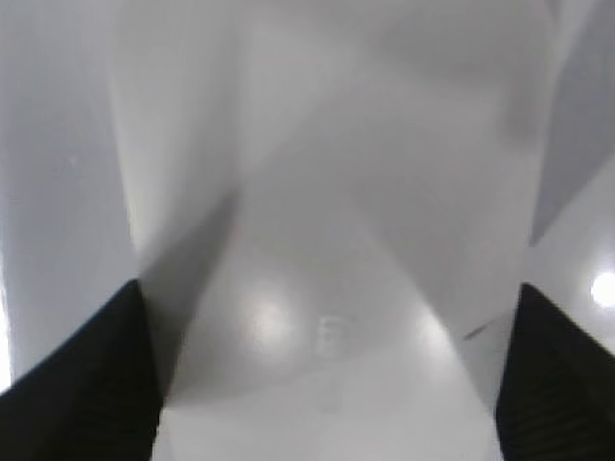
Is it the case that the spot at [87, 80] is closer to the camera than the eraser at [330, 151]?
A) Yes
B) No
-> B
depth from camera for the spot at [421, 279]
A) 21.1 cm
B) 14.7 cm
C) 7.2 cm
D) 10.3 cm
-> D
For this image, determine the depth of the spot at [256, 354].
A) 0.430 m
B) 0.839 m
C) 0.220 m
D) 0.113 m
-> D
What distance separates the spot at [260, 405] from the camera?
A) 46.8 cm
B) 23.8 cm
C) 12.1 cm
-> C
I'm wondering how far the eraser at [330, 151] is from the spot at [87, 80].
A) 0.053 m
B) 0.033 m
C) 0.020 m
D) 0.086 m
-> A
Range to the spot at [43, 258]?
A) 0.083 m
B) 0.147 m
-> B
